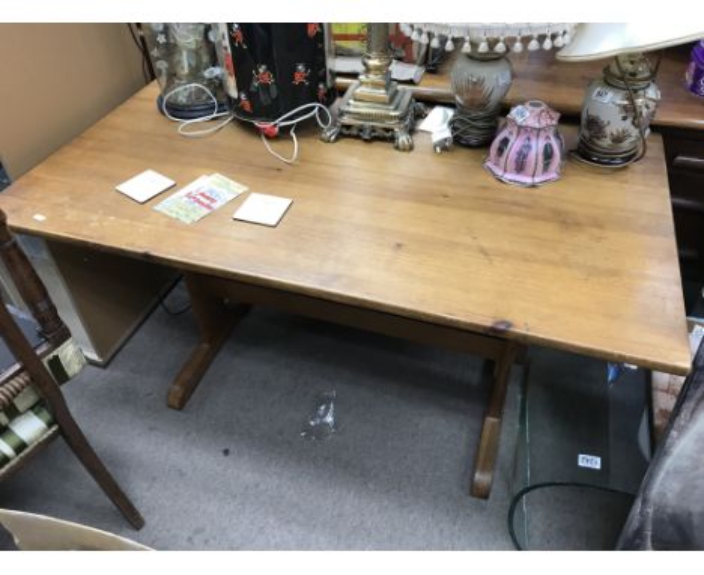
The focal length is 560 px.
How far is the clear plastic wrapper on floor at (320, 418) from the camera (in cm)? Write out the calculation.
Endpoints: (334, 390), (310, 439)
Actual size ≈ 15.0 cm
Size in pixels = √((334 - 310)² + (439 - 390)²) = 55 px
Distance from the camera = focal length × actual size / size in pixels = 560 × 15.0 / 55 = 152.7 cm
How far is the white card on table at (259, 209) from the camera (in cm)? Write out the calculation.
Endpoints: (232, 217), (292, 200)
Actual size ≈ 12.2 cm
Size in pixels = √((292 - 232)² + (217 - 200)²) = 62 px
Distance from the camera = focal length × actual size / size in pixels = 560 × 12.2 / 62 = 110.2 cm
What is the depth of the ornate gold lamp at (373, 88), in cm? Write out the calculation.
Endpoints: (369, 23), (369, 140)
Actual size ≈ 26.2 cm
Size in pixels = 140 - 23 = 117 px
Distance from the camera = focal length × actual size / size in pixels = 560 × 26.2 / 117 = 125.4 cm
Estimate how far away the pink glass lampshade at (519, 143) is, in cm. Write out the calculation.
Endpoints: (528, 100), (528, 187)
Actual size ≈ 17.0 cm
Size in pixels = 187 - 100 = 87 px
Distance from the camera = focal length × actual size / size in pixels = 560 × 17.0 / 87 = 109.4 cm
